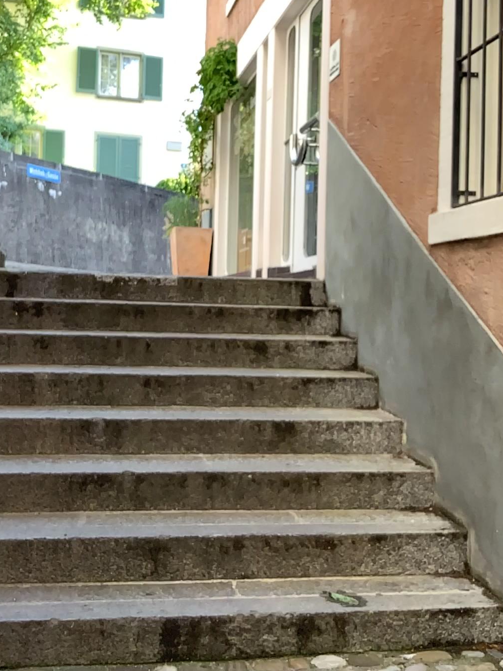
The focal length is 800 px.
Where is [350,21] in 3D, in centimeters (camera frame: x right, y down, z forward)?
(58, -184, 462)

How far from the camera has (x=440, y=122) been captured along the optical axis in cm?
339

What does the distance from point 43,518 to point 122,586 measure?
0.42 m

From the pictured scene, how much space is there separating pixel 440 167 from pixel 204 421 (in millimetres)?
1515

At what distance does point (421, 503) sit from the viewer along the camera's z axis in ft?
11.0

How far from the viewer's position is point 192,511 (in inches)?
124

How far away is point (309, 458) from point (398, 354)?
0.70m

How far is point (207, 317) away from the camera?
4.51 meters

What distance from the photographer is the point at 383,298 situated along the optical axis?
13.1 feet

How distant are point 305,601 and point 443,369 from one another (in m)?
1.12

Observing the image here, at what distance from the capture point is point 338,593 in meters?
2.83

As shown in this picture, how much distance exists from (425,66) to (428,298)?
1037 mm

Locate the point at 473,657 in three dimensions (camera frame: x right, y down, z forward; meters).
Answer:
(0.71, 1.03, 2.69)

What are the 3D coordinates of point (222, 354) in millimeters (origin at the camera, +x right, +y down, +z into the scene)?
(-149, 97, 4202)

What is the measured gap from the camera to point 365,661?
8.69 ft

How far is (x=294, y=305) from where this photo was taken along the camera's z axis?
4770 millimetres

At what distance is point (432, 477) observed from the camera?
3.46m
